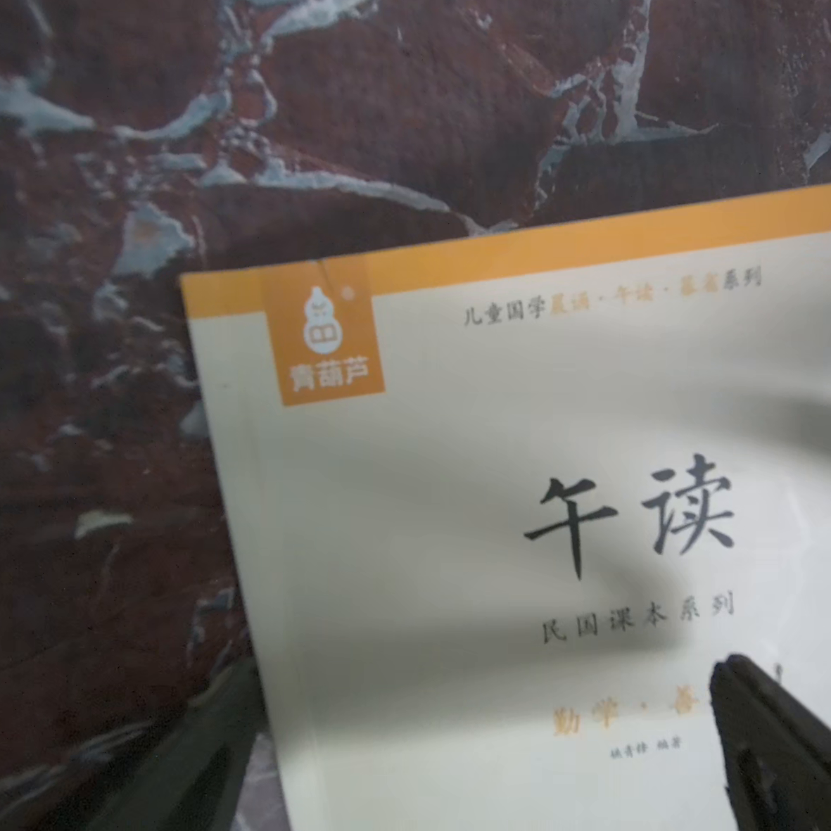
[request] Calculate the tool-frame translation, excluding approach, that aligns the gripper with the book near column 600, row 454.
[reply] right by 3 centimetres, then up by 3 centimetres
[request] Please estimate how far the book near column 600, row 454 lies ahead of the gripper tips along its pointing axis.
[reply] 3 centimetres
